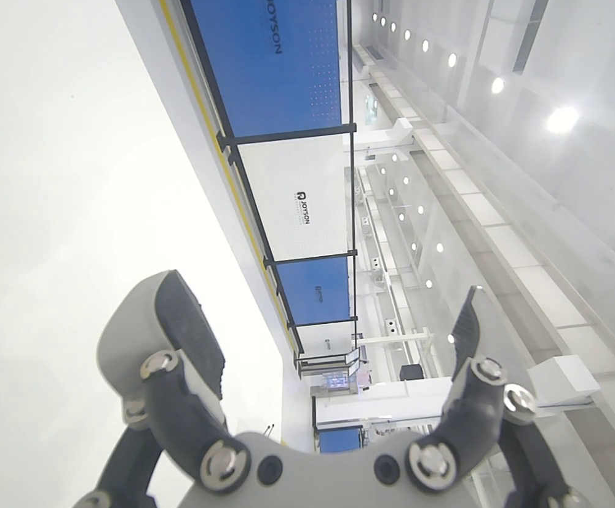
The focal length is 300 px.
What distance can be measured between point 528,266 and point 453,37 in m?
3.554

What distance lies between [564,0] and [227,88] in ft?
10.488

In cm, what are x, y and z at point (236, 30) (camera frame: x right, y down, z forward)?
(-45.0, -142.2, 190.5)

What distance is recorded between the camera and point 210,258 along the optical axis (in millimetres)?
521

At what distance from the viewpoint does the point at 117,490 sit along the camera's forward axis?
0.067 meters

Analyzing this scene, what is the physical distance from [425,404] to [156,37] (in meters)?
4.555

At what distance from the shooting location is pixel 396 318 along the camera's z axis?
17.688 ft

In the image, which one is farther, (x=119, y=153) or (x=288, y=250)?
(x=288, y=250)

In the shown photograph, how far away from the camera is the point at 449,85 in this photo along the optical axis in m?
4.470

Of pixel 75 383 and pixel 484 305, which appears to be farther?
pixel 75 383

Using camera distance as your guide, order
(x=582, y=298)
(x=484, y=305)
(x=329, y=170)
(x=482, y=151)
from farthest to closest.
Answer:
(x=482, y=151)
(x=582, y=298)
(x=329, y=170)
(x=484, y=305)

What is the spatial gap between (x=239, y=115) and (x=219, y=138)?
23.3 cm

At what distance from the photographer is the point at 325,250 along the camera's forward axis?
110.50 inches

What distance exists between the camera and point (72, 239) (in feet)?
0.820

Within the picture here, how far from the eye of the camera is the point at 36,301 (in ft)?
0.692

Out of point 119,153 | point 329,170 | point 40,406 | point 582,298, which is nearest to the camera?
point 40,406

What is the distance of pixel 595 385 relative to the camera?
2.156 metres

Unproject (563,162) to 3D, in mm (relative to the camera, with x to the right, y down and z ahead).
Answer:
(2596, -934, 2692)

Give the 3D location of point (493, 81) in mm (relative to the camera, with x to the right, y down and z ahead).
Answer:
(2399, -2224, 3558)

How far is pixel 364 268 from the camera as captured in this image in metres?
5.885

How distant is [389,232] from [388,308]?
1.829 meters

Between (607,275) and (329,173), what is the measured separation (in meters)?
2.741
